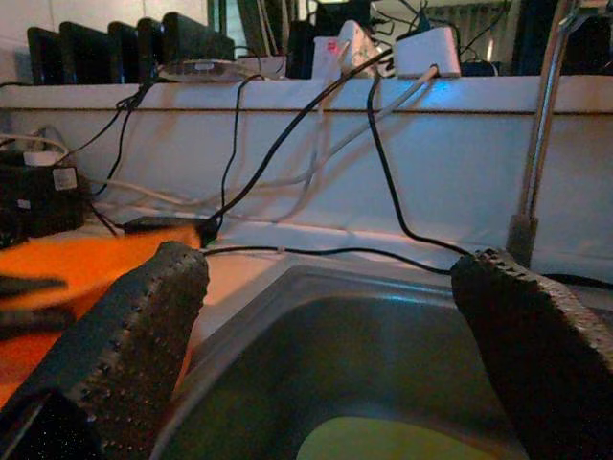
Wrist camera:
[INFO] the surface at (404, 414) camera range: 0.445 m.
[INFO] larger camera distance the surface at (331, 33) or the surface at (551, 122): The surface at (331, 33).
[INFO] the surface at (155, 299) to the surface at (87, 322) straight line: 0.011 m.
[INFO] dist the surface at (551, 122) to the surface at (505, 259): 0.373 m.
[INFO] measured depth of the surface at (505, 259): 0.091 m.
[INFO] range the surface at (404, 414) to the surface at (331, 33): 0.508 m.
